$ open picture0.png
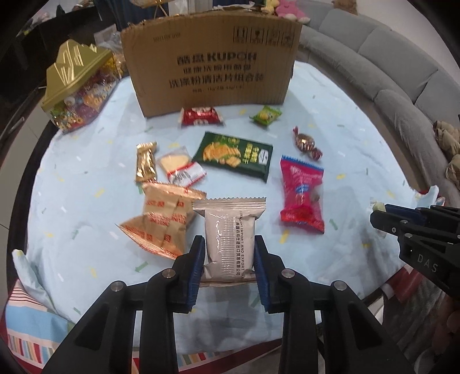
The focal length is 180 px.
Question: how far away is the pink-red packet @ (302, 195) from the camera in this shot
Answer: The camera is 15.5 centimetres from the pink-red packet @ (302, 195).

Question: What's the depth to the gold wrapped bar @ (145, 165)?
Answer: I'd estimate 19.6 centimetres.

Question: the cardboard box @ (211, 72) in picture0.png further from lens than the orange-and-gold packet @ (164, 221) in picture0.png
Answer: yes

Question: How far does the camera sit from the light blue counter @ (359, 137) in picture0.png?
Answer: The light blue counter @ (359, 137) in picture0.png sits about 23.8 centimetres away.

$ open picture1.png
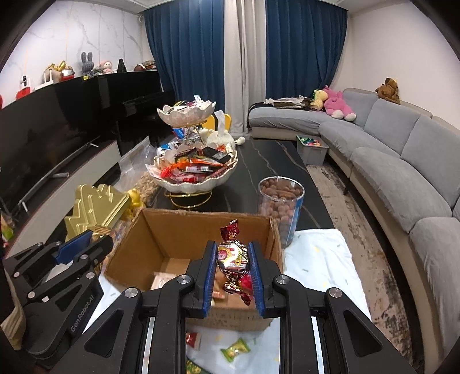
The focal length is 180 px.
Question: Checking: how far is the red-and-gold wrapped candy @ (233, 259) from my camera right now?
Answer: Maybe 10.5 centimetres.

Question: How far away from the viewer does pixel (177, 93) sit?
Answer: That's 219.3 centimetres.

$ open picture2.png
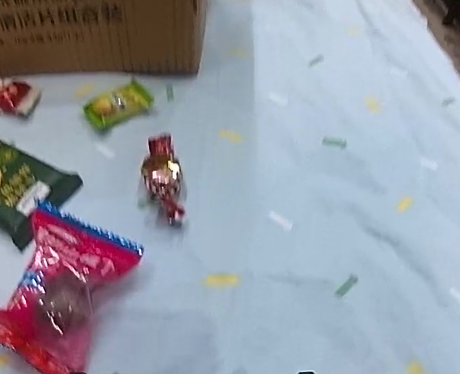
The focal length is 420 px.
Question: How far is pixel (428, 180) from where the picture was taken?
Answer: I'd estimate 24.9 centimetres.

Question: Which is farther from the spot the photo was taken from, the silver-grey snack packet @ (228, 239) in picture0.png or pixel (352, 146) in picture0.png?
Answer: The farther one is pixel (352, 146) in picture0.png.

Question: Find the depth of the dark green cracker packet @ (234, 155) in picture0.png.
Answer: The camera is 19.5 centimetres from the dark green cracker packet @ (234, 155) in picture0.png.

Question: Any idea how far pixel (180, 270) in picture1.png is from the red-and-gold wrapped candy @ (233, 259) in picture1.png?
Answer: About 28.3 centimetres.

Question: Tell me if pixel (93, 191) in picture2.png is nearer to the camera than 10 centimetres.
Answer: no

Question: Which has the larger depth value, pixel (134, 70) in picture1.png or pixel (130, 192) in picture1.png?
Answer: The more distant is pixel (134, 70) in picture1.png.

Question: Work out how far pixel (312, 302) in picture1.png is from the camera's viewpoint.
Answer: It's roughly 6.3 centimetres from the lens.

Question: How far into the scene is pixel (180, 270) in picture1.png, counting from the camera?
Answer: The depth is 34.0 centimetres.

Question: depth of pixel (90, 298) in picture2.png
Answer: 17.7 centimetres, roughly.

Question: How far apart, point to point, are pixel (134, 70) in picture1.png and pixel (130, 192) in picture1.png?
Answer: Close to 237.1 centimetres.

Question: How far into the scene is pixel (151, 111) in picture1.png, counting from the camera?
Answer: That's 174.0 centimetres.

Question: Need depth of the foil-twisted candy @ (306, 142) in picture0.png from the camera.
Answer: Around 20.7 centimetres.

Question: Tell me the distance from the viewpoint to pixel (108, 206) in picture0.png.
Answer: It's 17.6 centimetres away.

